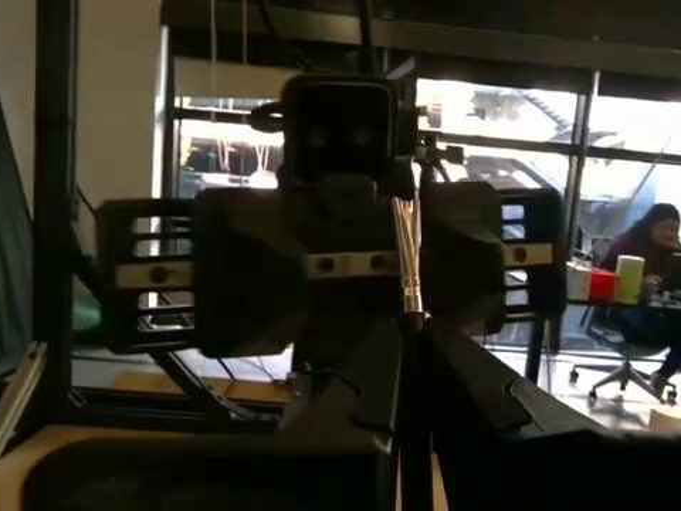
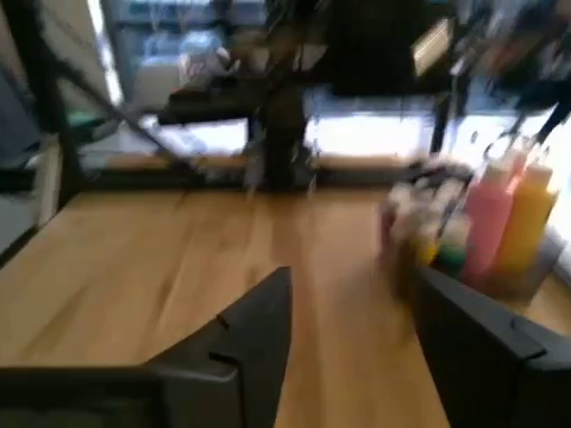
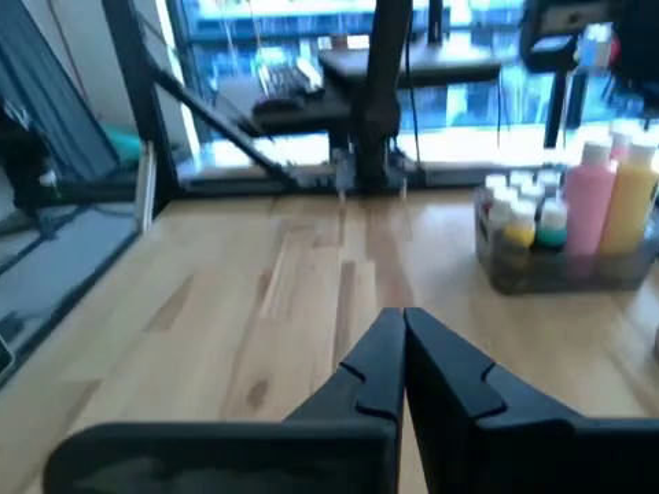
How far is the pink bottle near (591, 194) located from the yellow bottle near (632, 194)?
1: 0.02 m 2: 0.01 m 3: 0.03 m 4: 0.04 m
4: 0.04 m

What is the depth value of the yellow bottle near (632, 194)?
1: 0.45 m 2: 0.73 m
1: 0.45 m

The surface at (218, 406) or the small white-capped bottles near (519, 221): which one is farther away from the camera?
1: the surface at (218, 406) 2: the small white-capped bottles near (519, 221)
2: the small white-capped bottles near (519, 221)

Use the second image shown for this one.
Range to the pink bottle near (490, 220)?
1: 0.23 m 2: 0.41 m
2: 0.41 m

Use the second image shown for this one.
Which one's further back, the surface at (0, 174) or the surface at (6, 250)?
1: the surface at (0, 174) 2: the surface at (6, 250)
1: the surface at (0, 174)

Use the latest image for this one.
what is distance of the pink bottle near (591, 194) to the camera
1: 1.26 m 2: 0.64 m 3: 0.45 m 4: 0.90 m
3: 0.45 m

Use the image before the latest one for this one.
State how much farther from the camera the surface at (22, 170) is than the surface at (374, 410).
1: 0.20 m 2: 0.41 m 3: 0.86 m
2: 0.41 m

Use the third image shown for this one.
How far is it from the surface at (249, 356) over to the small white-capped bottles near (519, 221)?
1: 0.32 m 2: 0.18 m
1: 0.32 m

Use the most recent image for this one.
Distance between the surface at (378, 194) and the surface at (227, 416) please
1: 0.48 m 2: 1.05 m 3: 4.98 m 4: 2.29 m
1: 0.48 m

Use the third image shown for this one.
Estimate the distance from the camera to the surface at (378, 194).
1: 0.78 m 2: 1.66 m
1: 0.78 m

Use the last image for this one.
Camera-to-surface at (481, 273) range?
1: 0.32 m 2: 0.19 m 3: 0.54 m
3: 0.54 m

